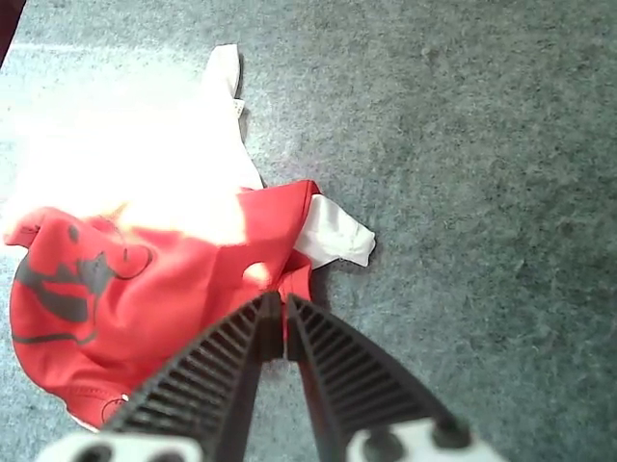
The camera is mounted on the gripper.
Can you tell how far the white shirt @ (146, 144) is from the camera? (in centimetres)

34.8 cm

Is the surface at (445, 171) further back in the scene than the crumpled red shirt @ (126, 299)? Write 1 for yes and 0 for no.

1

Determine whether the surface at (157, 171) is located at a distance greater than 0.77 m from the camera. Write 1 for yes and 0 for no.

0

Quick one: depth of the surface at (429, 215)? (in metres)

0.275 m

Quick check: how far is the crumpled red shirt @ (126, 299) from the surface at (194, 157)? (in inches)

5.3 in

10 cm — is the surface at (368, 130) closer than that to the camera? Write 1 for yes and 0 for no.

0

